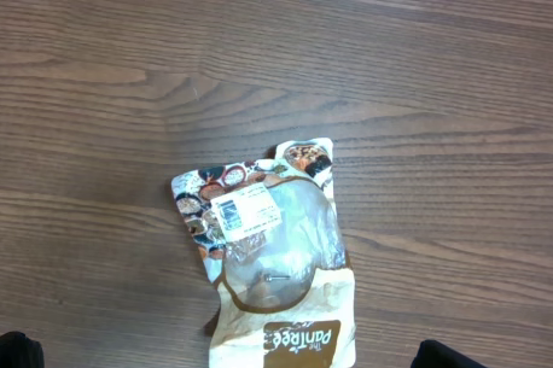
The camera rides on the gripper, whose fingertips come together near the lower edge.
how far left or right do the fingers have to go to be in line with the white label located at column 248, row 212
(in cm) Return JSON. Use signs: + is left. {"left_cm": -1.9}
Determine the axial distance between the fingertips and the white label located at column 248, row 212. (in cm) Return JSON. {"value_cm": 21.6}
